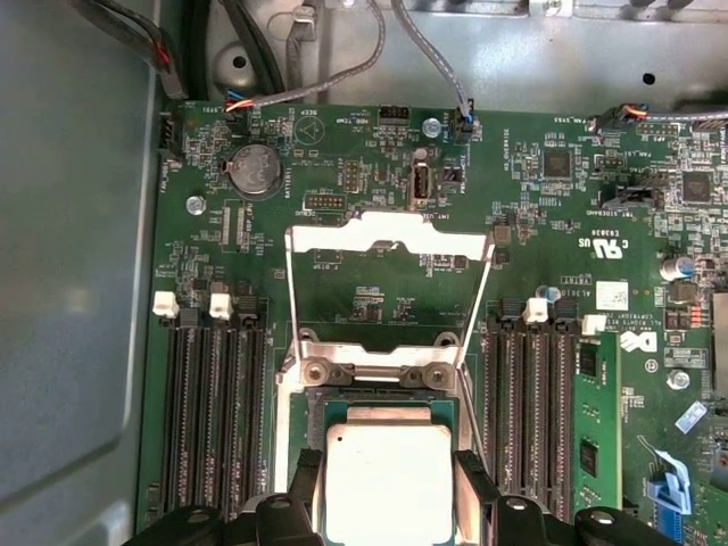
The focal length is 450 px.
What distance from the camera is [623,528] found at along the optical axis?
0.095 meters

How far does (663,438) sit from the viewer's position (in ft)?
0.578

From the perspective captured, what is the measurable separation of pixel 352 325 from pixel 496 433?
7.0cm

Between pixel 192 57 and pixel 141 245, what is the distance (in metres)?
0.090

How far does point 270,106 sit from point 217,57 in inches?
1.71

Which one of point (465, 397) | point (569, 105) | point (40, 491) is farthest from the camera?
point (569, 105)

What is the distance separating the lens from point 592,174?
184 mm

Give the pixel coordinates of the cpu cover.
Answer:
(393, 236)

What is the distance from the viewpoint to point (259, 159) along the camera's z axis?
176 mm

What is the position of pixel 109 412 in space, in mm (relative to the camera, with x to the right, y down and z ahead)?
(-89, 47, 157)

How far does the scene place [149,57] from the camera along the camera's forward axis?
0.151 metres

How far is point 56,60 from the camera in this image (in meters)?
0.124

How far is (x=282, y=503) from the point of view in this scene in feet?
0.344

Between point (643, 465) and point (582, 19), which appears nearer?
point (643, 465)

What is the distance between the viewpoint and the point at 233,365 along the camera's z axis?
0.174 metres

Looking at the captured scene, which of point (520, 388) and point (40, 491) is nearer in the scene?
point (40, 491)

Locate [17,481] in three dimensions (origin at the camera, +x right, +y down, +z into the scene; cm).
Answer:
(-8.9, 5.3, 11.5)
